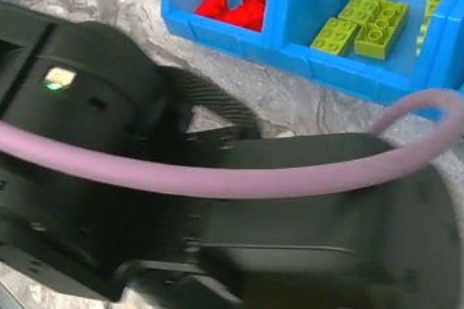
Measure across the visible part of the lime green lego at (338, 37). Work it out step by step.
Physical size ≈ 3.4 cm
Endpoints: (322, 29), (351, 44)
Size in the image = sqrt((351 - 322)^2 + (44 - 29)^2) = 33 px
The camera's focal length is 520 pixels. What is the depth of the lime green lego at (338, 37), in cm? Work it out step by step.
Depth = focal length * physical size / size in the image = 520 * 3.4 / 33 = 53.6 cm
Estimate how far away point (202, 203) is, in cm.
16.1
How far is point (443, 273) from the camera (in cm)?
15.1
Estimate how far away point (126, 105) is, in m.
0.164
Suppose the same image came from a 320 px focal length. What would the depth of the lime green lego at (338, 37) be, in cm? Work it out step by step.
Depth = focal length * physical size / size in the image = 320 * 3.4 / 33 = 33.0 cm
